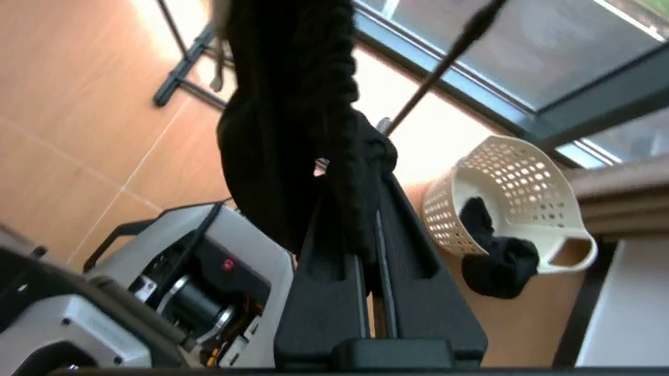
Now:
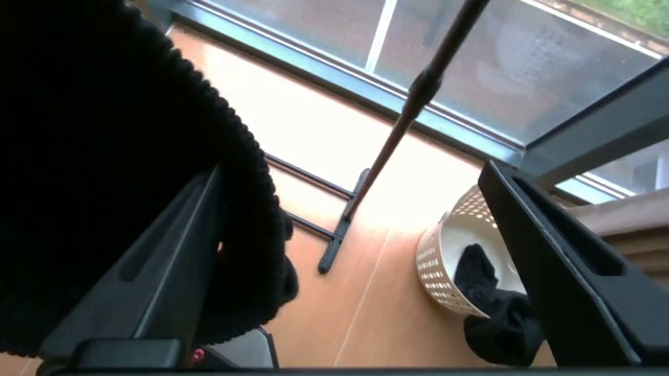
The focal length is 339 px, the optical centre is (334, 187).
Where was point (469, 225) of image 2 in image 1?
[475, 178]
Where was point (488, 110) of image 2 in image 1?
[507, 72]
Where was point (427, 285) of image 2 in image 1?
[431, 228]
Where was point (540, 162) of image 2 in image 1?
[547, 127]
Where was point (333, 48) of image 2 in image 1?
out of view
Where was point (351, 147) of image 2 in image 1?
[373, 96]
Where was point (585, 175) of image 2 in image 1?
[583, 141]
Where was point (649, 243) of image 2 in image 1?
[634, 204]
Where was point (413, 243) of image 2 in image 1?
[421, 190]
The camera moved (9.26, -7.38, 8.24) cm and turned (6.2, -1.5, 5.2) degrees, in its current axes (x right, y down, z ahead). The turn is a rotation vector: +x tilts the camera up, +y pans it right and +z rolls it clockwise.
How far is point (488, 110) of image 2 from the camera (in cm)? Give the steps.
Same point in image 1: (507, 72)
Lens distortion: small
Without the rotation = (507, 72) rotated by (-6.2, 1.5, -5.2) degrees = (503, 95)
Disparity in x = 503 − 488 = 15 px
Pixels from centre = 503 − 334 = 169 px
Depth = (focal length × move right − pixels from centre × move ahead) ÷ disparity = (339 × 9.26 − 169 × 8.24) ÷ 15 = (3139.14 − 1392.56) ÷ 15 = 1746.58 ÷ 15 = 116.4 cm
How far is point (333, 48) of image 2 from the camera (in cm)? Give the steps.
Same point in image 1: out of view, so can't triangulate
Estimated depth ≈ 121.6 cm
